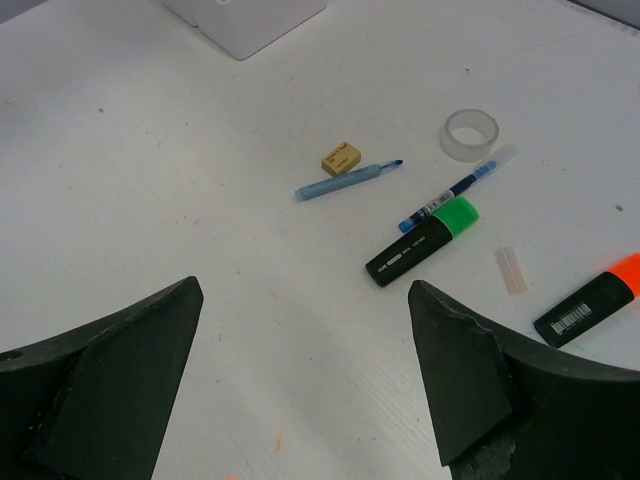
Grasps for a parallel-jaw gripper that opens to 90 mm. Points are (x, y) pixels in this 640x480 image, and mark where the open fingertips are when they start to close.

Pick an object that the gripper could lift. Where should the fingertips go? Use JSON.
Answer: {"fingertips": [[334, 137], [355, 200]]}

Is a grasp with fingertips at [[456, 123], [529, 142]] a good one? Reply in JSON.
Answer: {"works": false, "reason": "finger_hits_object"}

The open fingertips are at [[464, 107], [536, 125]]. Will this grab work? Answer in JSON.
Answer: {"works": false, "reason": "misses"}

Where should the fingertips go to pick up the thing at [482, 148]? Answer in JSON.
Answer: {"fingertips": [[432, 128], [504, 149]]}

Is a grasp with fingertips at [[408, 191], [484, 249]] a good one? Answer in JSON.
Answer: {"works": true}

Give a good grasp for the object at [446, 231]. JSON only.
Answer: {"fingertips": [[416, 198], [467, 246]]}

